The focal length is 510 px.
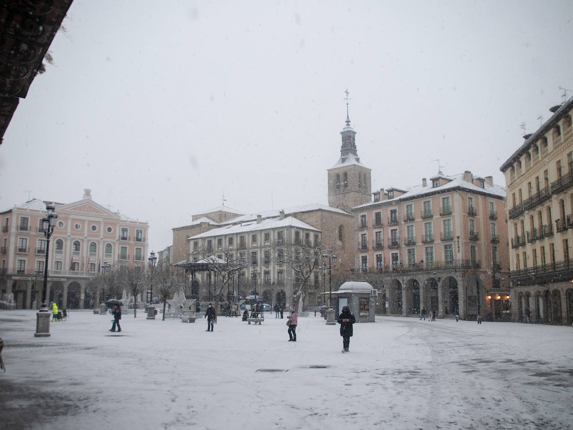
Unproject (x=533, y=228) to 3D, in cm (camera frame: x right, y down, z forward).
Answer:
(1745, 93, 3608)

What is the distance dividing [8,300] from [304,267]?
3227 cm

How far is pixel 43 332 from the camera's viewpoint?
1791cm

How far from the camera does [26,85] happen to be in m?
7.96

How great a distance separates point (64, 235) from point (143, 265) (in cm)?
1031

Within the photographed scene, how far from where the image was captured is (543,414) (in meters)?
7.06

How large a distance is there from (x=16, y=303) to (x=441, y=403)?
5965 centimetres

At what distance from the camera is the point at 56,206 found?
62.1 metres

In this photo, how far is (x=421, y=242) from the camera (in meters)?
50.0

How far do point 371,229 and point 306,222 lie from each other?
13.4 metres

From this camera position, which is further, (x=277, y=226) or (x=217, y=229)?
(x=217, y=229)

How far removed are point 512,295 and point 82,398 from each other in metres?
38.3

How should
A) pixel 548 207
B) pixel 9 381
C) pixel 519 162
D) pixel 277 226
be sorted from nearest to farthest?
pixel 9 381
pixel 548 207
pixel 519 162
pixel 277 226

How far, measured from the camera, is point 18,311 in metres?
48.7

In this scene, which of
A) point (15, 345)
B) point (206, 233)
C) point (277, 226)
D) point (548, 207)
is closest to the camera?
point (15, 345)

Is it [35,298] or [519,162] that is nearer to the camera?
[519,162]

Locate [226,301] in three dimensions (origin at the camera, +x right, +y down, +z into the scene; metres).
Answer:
(-5.88, 8.47, 49.54)

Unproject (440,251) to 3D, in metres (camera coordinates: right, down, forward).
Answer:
(14.54, 3.47, 48.08)

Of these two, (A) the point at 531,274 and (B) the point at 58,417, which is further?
(A) the point at 531,274

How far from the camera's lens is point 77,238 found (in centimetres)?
6198

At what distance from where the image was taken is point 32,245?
193 feet

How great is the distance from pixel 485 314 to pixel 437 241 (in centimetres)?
794

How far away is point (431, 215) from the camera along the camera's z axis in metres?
49.5
